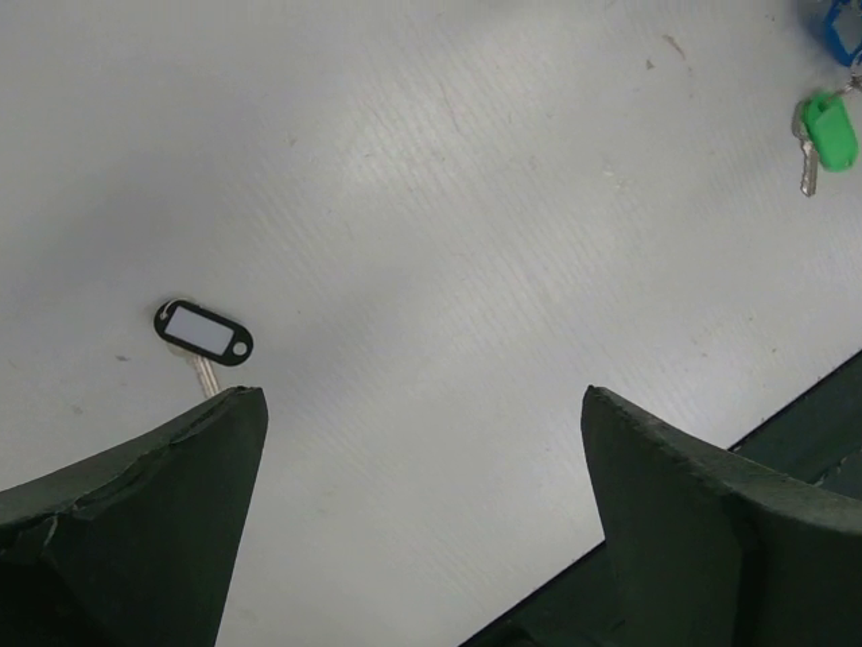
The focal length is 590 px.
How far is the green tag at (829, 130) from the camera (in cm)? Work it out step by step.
True size ≈ 4.7 cm
Opposite edges: (816, 93), (845, 170)
Size in pixels = √((845 - 816)² + (170 - 93)²) = 82 px
Distance from the camera = focal length × true size / size in pixels = 590 × 4.7 / 82 = 33.8 cm
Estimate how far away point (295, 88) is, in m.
0.270
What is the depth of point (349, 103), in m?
0.276
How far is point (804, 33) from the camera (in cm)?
30.4
